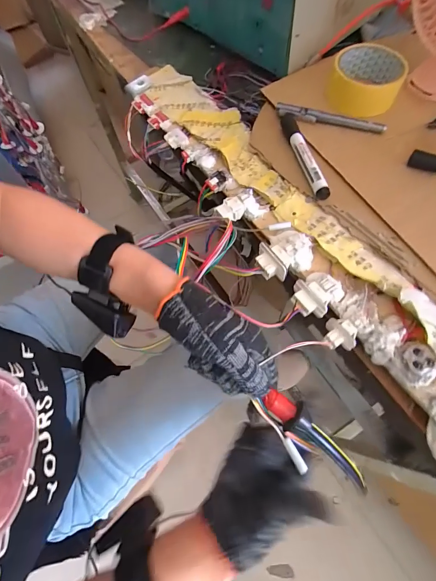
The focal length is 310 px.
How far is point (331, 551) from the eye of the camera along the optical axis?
0.857 metres

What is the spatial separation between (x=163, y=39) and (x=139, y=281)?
1.650 ft

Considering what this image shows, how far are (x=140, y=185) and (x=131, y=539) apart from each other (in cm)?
103.1

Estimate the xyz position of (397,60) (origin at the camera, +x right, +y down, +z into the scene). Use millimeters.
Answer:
(245, -314, 420)

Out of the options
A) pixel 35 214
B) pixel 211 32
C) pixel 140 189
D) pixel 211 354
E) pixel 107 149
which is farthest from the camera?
pixel 107 149

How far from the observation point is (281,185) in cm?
37.2

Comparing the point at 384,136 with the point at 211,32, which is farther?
the point at 211,32

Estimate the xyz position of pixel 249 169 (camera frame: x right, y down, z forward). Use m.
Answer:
(0.040, -0.156, 0.393)

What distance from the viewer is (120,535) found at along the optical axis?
12.52 inches

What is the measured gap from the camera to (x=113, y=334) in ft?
1.040

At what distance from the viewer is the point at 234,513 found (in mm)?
277

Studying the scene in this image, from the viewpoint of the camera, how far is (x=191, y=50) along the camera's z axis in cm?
54.1

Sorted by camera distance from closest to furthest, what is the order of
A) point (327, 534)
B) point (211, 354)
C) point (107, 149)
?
point (211, 354), point (327, 534), point (107, 149)

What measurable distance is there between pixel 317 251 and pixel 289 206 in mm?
68

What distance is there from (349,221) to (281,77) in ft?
0.870

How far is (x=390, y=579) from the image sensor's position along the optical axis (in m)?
0.821

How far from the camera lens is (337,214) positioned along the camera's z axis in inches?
13.84

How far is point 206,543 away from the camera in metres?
0.289

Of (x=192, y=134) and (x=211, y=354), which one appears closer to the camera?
(x=211, y=354)

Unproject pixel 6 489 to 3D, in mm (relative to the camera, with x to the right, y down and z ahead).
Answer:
(-147, 138, 214)

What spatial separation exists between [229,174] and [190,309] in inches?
8.38

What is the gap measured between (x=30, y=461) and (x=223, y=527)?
0.176 meters
